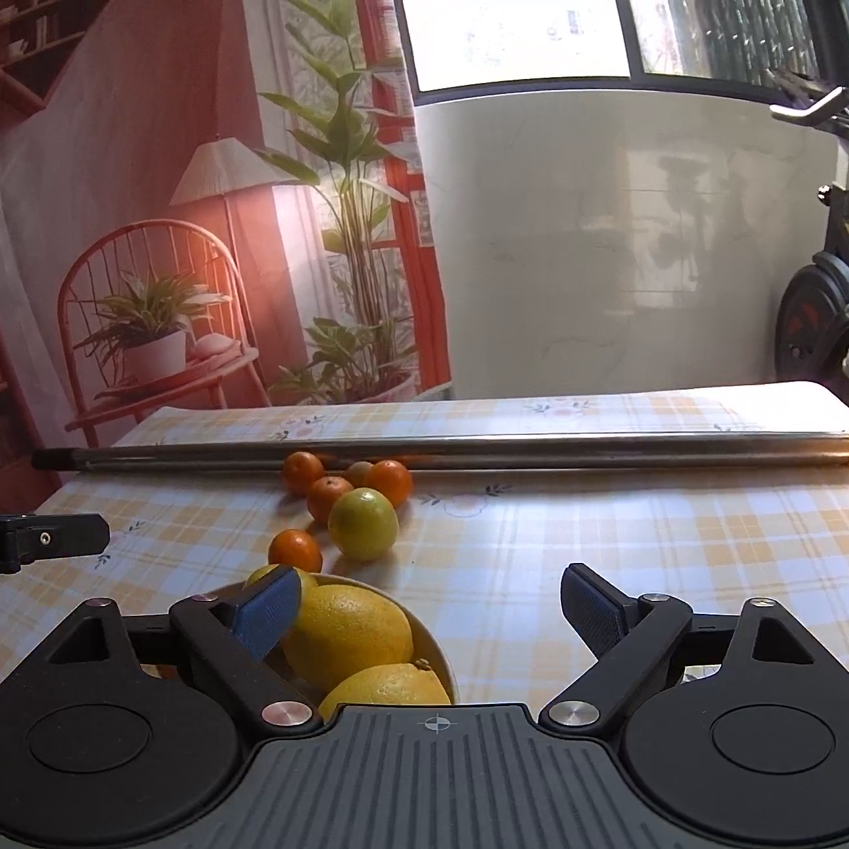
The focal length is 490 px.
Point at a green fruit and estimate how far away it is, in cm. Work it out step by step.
Position in the image: (364, 526)
Edges: (338, 499), (388, 549)
Size in the image = √((388 - 338)² + (549 - 499)²) = 71 px
Real size ≈ 4.5 cm
Depth = focal length × real size / size in the image = 490 × 4.5 / 71 = 31.1 cm
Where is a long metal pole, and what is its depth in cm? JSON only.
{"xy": [531, 449], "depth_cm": 36.6}
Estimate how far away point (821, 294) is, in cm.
83.0
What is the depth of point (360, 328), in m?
1.12
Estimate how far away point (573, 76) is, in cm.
107.4
